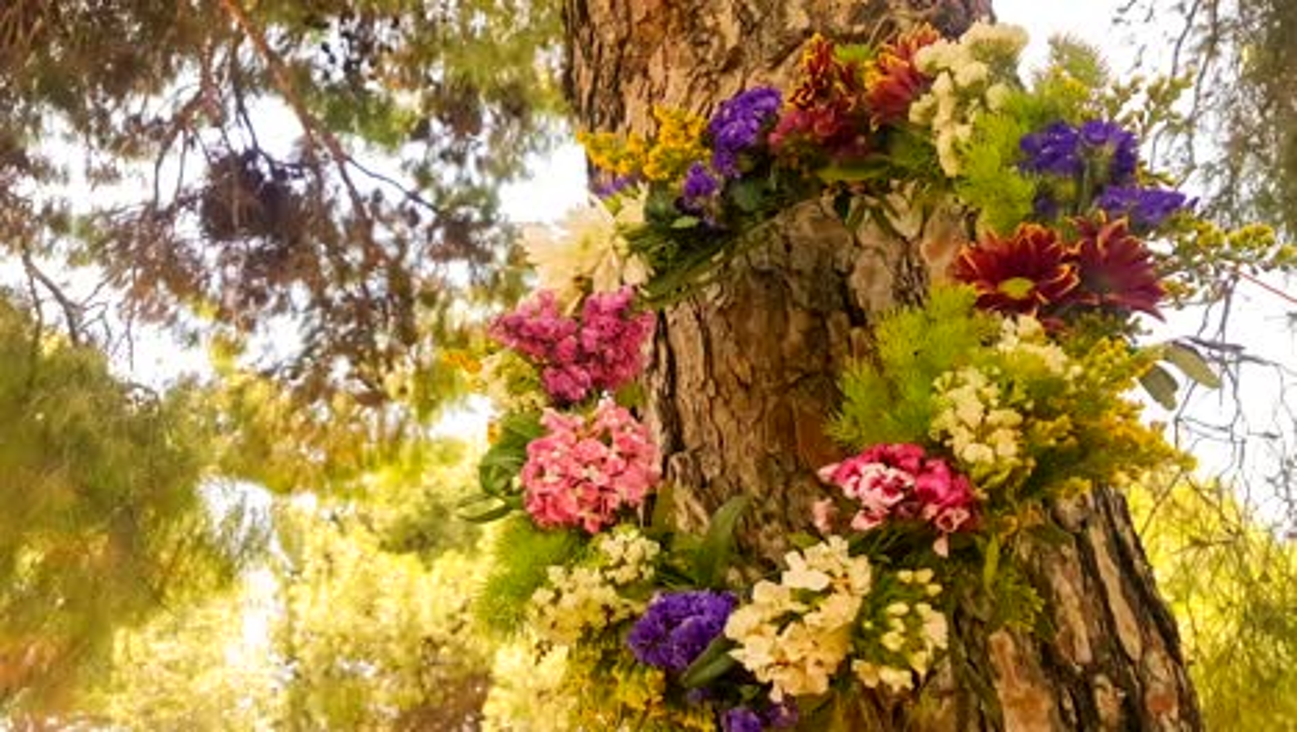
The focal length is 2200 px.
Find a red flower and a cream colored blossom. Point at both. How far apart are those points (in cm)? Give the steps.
Red flower: pixel (1021, 270), depth ≈ 111.1 cm
Cream colored blossom: pixel (802, 619), depth ≈ 106.9 cm
Difference in the image plane ≈ 20.6 cm
Depth difference = 111.1 - 106.9 = 4.2 cm
Straight-line distance = √(difference in the image plane² + depth difference²) = √(20.6² + 4.2²) = 21.0 cm
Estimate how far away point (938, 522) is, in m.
1.05
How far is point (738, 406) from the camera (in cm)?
126.5
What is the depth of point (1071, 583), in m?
1.18
